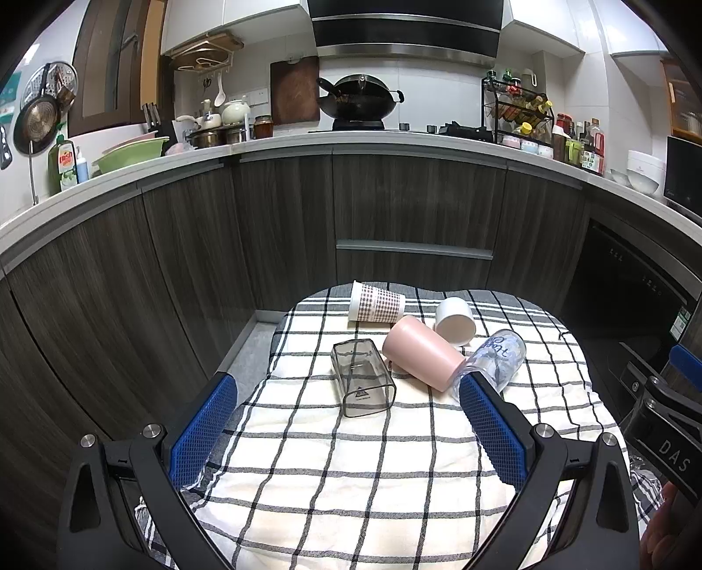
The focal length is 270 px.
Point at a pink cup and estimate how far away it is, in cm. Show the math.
Pixel: (410, 345)
Edges: (409, 373), (436, 333)
Size in pixels = sqrt((436 - 409)^2 + (373 - 333)^2) = 48 px
True size: about 6.6 cm
Distance = focal length * true size / size in pixels = 270 * 6.6 / 48 = 37.1 cm
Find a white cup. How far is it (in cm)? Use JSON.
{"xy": [454, 323], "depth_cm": 40.3}
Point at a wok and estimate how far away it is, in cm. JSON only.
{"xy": [356, 97], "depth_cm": 79.7}
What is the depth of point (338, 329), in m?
0.473
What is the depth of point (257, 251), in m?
1.033
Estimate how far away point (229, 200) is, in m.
0.884
